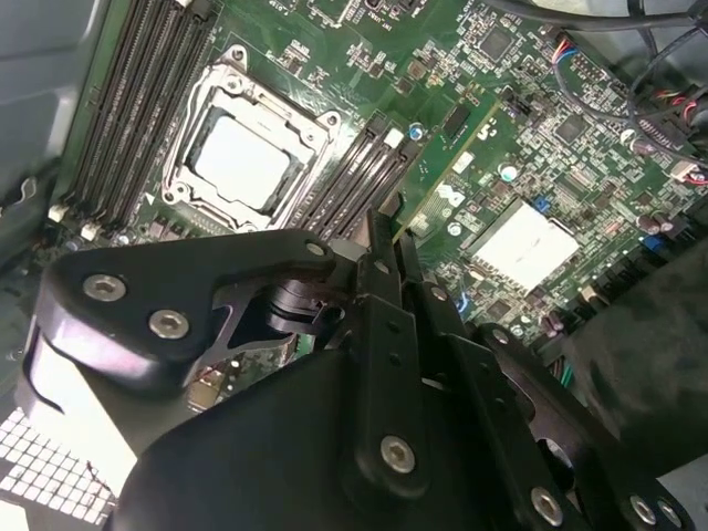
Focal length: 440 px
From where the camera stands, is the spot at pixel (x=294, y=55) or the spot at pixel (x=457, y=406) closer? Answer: the spot at pixel (x=457, y=406)
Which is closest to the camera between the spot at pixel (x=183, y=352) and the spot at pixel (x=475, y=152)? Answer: the spot at pixel (x=183, y=352)
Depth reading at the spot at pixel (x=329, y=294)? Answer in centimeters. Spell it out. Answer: twelve centimetres
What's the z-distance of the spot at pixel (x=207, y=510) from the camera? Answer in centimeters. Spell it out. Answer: five centimetres
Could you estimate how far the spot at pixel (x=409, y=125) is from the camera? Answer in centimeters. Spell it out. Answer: twenty-three centimetres
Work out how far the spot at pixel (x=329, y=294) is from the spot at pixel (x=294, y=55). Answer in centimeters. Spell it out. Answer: fifteen centimetres
